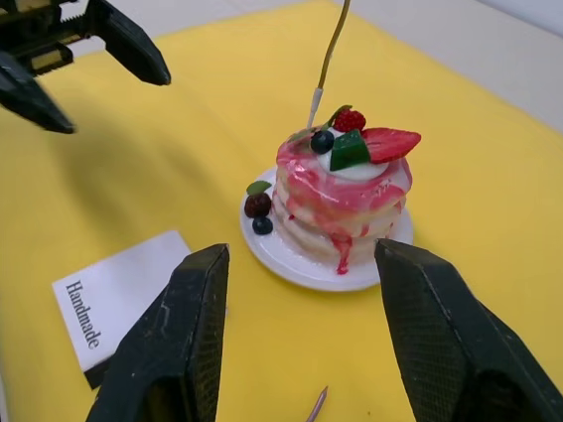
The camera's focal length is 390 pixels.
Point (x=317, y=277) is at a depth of 247 millimeters.
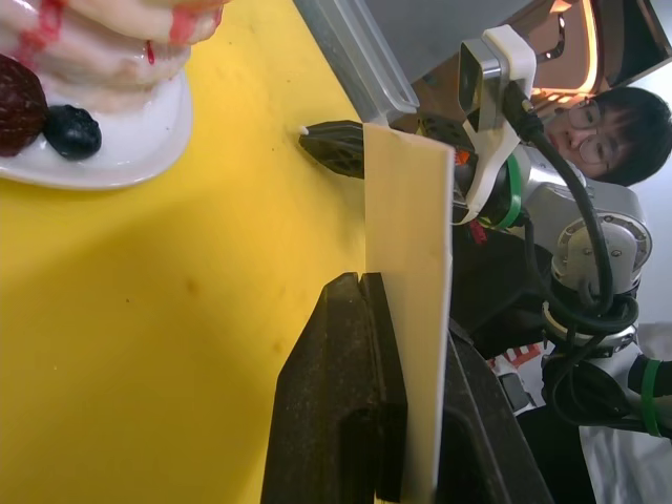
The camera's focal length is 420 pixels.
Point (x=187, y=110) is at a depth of 155 millimeters.
